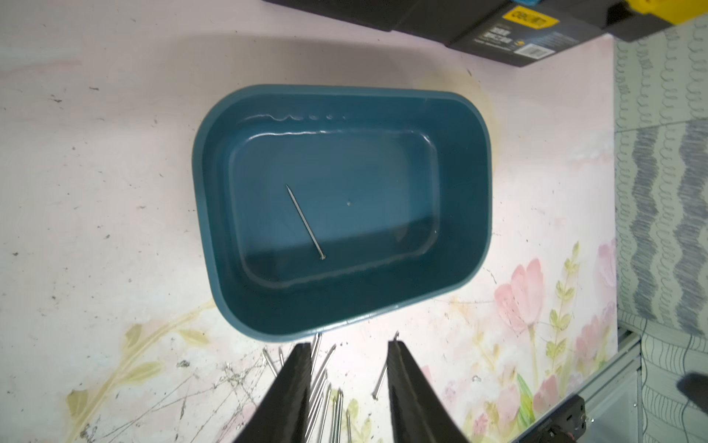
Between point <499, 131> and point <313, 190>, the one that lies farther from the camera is point <499, 131>.
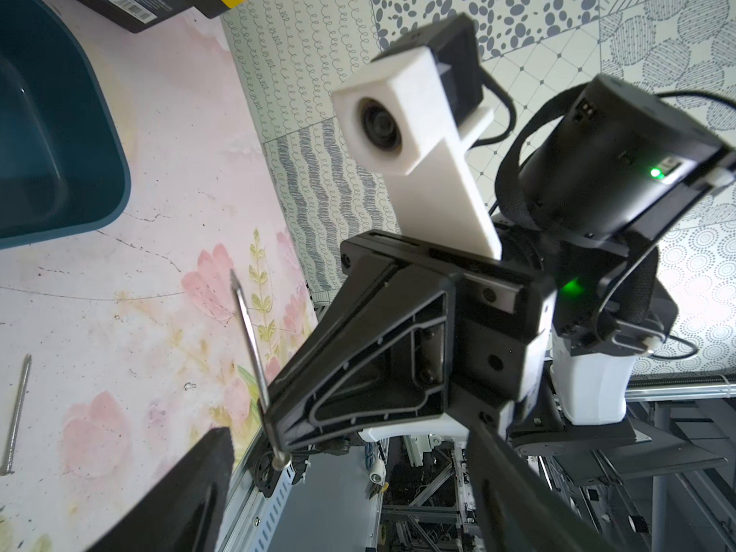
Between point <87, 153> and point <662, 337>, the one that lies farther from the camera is point <87, 153>.
